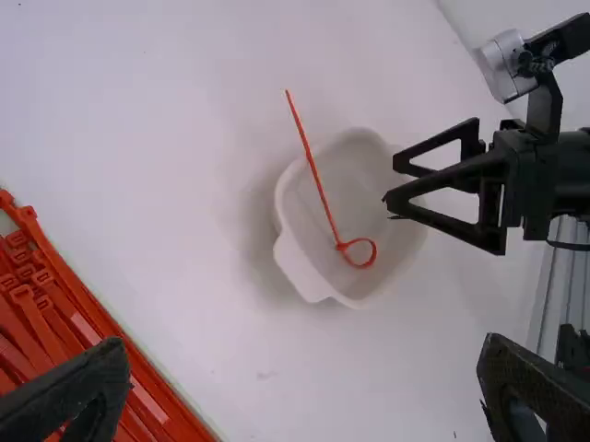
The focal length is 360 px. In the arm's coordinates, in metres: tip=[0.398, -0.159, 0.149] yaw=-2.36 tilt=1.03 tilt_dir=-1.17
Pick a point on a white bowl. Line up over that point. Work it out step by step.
White bowl: pixel (357, 174)
Where the gripper would land: (161, 384)
Offset right in the image ≈ 0.179 m
Offset up in the image ≈ 0.225 m
Image right, in the arm's axes = (cos(yaw), sin(yaw)) = (cos(-2.36), sin(-2.36)) = (-0.710, -0.704)
Image up, in the arm's axes = (-sin(yaw), cos(yaw)) = (0.704, -0.710)
Move = offset right · image right + offset up · image up = 0.179 · (-0.710, -0.704) + 0.225 · (0.704, -0.710) = (0.031, -0.286) m
Target = tip + move = (0.398, -0.159) + (0.031, -0.286) = (0.429, -0.445) m
Length of the move = √(0.031² + (-0.286)²) = 0.288 m
Already lined up (within 0.02 m)? 0.288 ≥ 0.02, so no
